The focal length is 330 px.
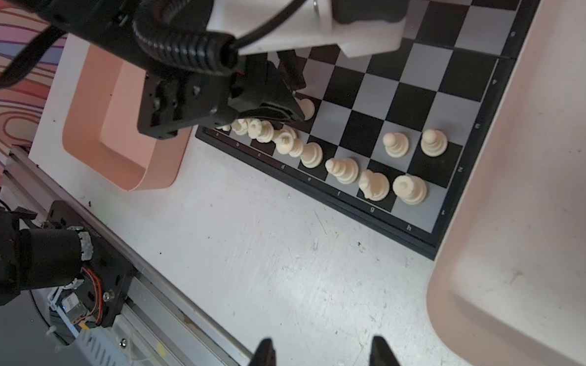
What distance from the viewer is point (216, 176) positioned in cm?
34.0

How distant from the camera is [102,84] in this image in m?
0.451

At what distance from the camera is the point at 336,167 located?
0.219 meters

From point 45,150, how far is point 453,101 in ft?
1.961

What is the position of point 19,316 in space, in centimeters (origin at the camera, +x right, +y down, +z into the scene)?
(-38.3, 17.5, 51.1)

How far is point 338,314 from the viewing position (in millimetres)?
254

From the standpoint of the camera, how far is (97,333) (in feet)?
1.338

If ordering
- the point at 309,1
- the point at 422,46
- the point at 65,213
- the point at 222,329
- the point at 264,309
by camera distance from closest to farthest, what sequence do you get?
the point at 309,1 → the point at 422,46 → the point at 264,309 → the point at 222,329 → the point at 65,213

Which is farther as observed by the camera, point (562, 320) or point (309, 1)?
point (562, 320)

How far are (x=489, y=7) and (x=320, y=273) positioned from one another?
21.2 cm

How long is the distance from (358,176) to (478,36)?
0.116 m

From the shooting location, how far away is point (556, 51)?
0.623ft

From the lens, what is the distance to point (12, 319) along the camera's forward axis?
0.521 m

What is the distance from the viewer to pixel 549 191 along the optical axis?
0.186 meters

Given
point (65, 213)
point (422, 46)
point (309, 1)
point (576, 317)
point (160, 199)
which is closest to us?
point (309, 1)

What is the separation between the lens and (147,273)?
37.9 centimetres

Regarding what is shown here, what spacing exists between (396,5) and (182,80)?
0.352 feet

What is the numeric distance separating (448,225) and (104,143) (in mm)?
434

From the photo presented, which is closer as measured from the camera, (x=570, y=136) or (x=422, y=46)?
(x=570, y=136)

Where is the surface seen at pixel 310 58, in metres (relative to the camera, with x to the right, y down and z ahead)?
(0.015, -0.096, 0.268)

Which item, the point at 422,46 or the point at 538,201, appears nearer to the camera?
the point at 538,201

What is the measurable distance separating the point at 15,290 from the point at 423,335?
0.393 metres

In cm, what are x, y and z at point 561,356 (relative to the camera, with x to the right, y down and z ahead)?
(14.9, 9.0, 17.7)
